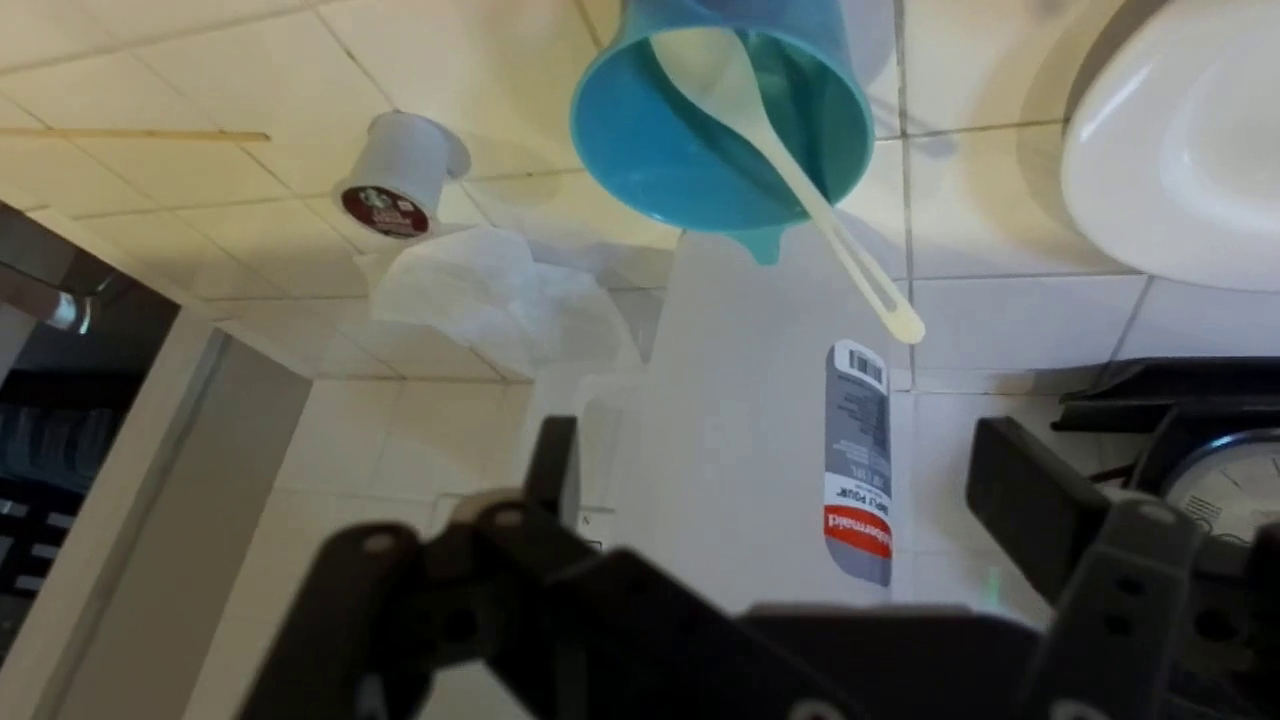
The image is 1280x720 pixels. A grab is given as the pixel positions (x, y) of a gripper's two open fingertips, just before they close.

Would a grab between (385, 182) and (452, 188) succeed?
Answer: No

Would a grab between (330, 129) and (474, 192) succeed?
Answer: Yes

